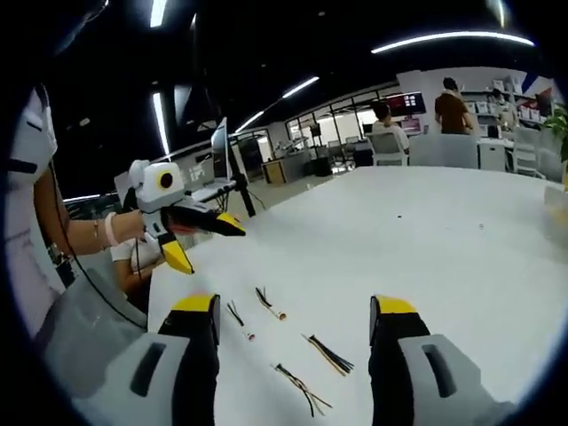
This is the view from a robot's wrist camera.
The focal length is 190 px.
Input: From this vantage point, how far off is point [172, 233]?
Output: 8.8 inches
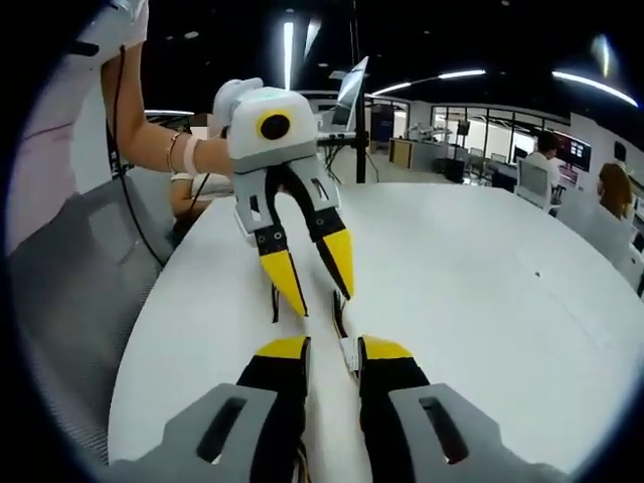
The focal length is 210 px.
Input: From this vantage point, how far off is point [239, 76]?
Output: 142.3 inches
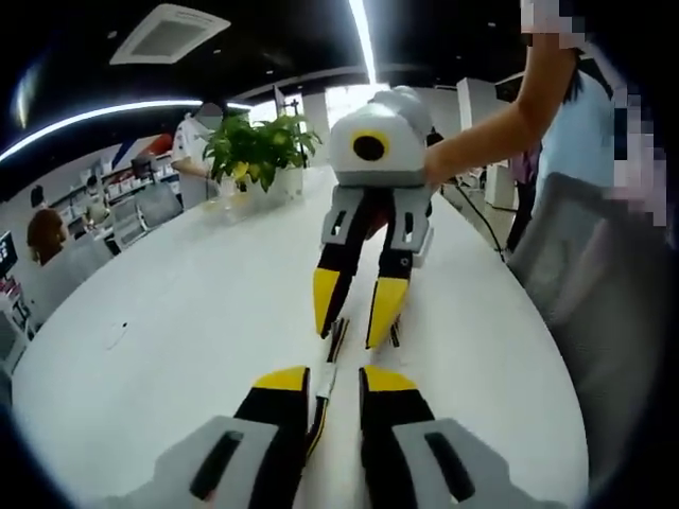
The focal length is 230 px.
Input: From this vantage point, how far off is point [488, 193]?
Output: 117.1 inches
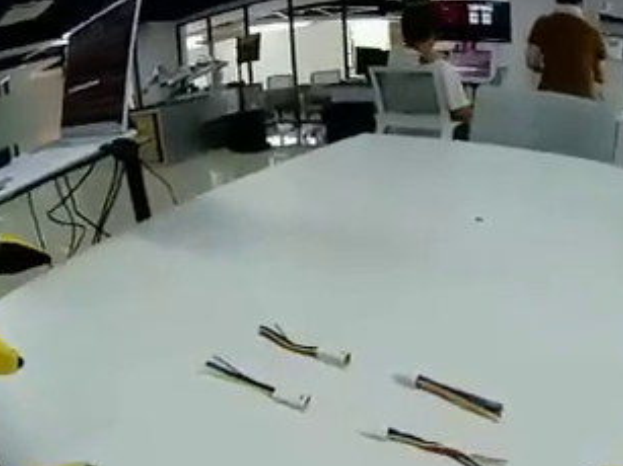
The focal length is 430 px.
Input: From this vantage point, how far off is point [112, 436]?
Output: 10.2 inches
